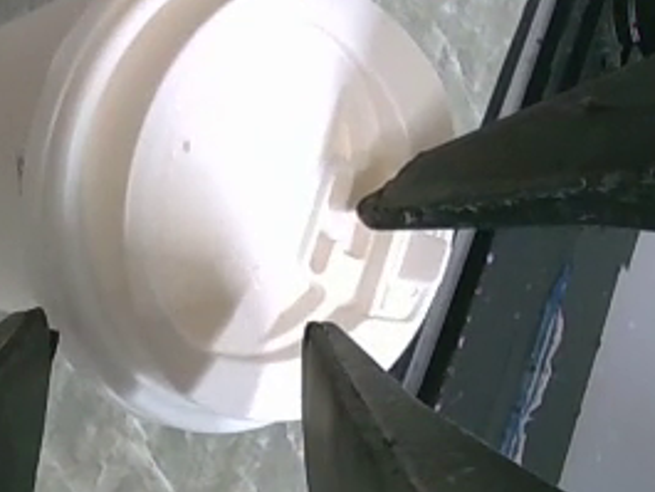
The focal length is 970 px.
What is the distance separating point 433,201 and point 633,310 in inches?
16.61

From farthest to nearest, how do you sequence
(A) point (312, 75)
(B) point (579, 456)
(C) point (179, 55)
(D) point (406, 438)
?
(B) point (579, 456), (A) point (312, 75), (C) point (179, 55), (D) point (406, 438)

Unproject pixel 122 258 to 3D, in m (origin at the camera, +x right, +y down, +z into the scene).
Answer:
(-0.029, 0.002, 0.136)

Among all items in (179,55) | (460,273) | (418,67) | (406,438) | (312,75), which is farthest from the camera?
(460,273)

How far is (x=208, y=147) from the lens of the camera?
142 mm

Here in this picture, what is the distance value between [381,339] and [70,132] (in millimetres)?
72

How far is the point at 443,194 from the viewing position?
6.54 inches

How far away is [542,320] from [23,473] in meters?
0.378

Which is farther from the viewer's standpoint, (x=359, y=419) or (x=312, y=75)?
(x=312, y=75)

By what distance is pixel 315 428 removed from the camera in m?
0.129

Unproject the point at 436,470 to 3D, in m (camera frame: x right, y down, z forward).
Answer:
(0.010, 0.020, 0.090)

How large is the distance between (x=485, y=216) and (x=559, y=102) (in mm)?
31

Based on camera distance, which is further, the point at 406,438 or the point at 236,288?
the point at 236,288

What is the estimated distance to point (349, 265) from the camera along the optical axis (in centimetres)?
16.9

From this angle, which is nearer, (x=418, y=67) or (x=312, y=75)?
(x=312, y=75)

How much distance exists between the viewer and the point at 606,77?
0.595ft

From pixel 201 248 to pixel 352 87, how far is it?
0.040 meters

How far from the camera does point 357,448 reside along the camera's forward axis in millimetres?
97

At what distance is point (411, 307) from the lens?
182 mm

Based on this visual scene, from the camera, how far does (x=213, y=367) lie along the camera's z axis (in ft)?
0.491

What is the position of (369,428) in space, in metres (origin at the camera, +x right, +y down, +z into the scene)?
(0.004, 0.019, 0.100)

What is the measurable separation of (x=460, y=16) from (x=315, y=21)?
0.925 feet

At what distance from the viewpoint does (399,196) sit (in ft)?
0.559
